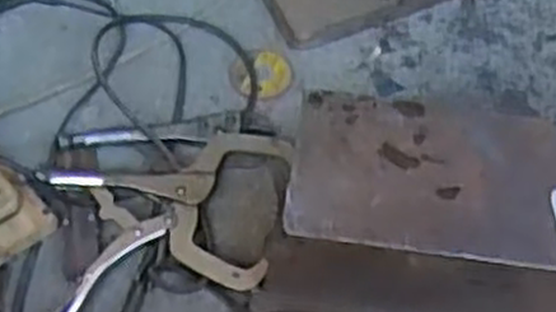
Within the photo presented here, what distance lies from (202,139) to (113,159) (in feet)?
0.300

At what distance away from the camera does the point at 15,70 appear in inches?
39.24

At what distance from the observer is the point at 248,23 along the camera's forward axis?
1.042 m

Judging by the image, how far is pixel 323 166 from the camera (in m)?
0.640

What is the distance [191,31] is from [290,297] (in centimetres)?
35.3

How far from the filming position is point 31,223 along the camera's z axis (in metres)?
0.873

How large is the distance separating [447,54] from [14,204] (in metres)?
0.497

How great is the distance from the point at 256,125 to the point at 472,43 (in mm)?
287

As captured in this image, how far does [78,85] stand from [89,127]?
67mm

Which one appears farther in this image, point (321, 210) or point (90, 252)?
point (90, 252)

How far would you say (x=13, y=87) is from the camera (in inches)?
38.71

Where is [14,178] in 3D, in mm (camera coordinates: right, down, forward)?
(-249, 20, 879)

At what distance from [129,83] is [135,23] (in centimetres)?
8.9

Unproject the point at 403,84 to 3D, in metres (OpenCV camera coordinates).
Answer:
(0.141, -0.080, 1.011)

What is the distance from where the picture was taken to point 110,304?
85.1 centimetres

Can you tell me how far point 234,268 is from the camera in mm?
847

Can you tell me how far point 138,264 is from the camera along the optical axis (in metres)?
0.863

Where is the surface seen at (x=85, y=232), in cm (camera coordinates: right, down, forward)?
(-18.1, 7.1, 88.0)

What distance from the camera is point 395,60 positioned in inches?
40.45
